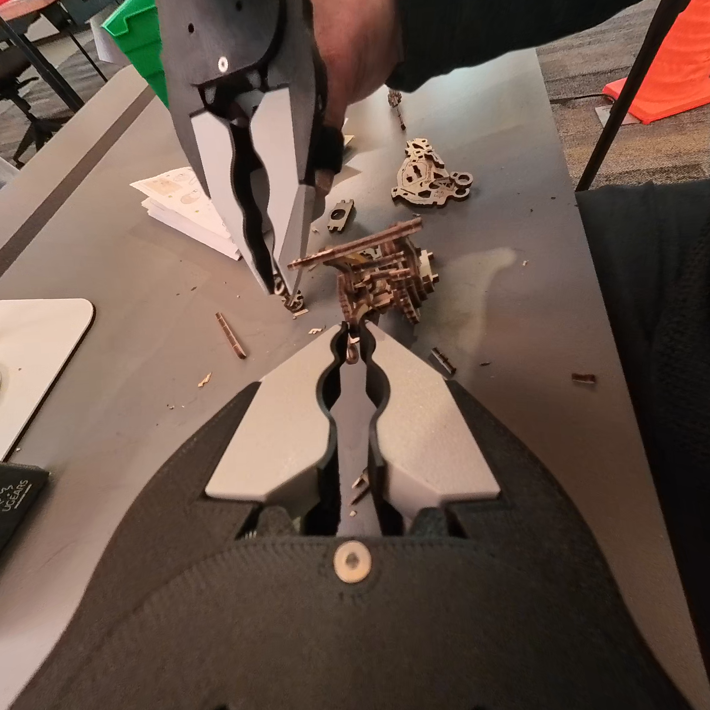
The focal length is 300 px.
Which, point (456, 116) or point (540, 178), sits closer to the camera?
point (540, 178)

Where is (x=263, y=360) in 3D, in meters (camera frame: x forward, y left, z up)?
(0.206, 0.063, -0.004)

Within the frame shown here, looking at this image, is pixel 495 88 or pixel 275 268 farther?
pixel 495 88

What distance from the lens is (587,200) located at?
21.8 centimetres

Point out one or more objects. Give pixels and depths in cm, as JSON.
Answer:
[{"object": "grey table", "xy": [134, 384], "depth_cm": 22.1}, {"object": "wooden gear assembly", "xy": [378, 282], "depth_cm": 15.0}]

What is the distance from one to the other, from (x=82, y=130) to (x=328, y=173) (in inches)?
24.34

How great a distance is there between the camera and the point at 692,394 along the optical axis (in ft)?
0.464

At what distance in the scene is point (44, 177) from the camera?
44.9cm

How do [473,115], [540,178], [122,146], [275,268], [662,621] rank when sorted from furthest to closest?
[122,146] > [473,115] > [540,178] > [275,268] > [662,621]

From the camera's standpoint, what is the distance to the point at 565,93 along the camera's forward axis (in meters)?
1.359

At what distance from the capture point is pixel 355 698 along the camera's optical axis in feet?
0.120

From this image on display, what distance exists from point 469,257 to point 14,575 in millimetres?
342

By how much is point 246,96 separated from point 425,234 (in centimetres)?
13.9

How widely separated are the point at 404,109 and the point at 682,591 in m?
0.407

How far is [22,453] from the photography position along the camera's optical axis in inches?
8.41

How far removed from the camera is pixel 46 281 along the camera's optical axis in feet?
1.025

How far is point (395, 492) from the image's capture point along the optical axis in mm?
69

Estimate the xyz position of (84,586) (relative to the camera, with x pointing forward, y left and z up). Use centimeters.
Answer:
(16.2, 14.7, -12.6)
